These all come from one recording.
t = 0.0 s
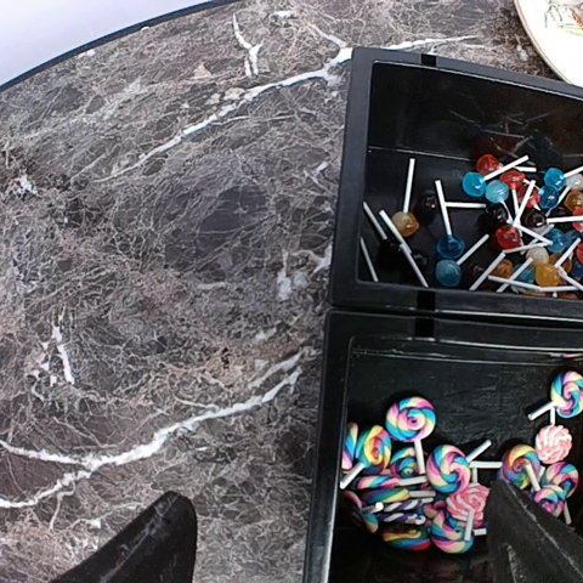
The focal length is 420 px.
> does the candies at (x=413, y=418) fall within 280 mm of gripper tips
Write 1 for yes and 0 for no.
1
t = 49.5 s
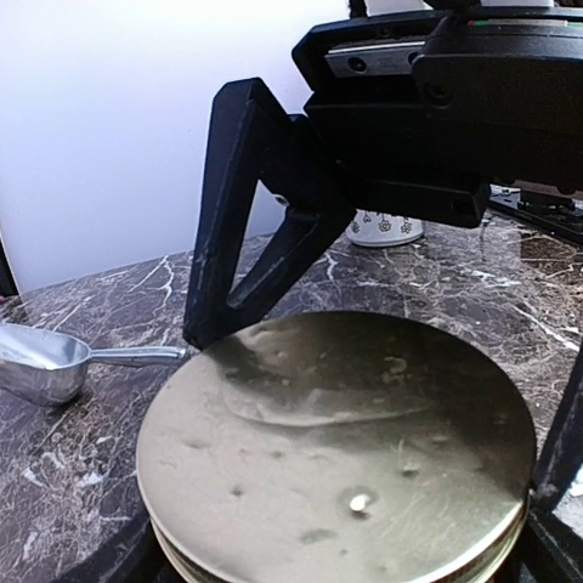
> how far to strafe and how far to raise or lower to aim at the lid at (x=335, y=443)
2 mm left, 32 mm up
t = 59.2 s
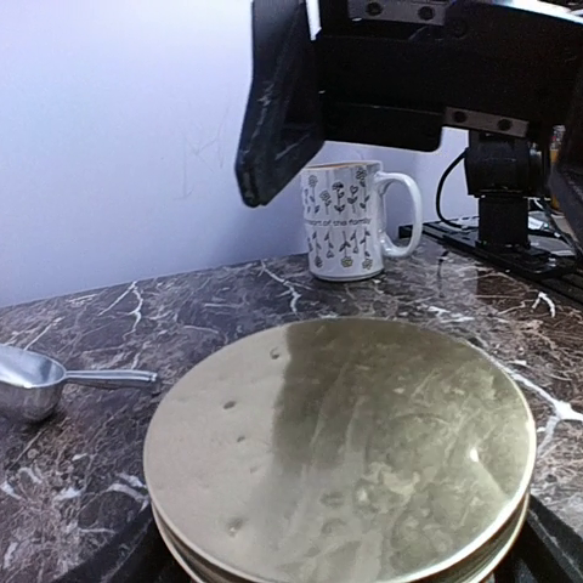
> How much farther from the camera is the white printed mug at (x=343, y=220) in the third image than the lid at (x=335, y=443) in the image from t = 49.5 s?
335 mm
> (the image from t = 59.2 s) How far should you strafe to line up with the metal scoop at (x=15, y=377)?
206 mm left
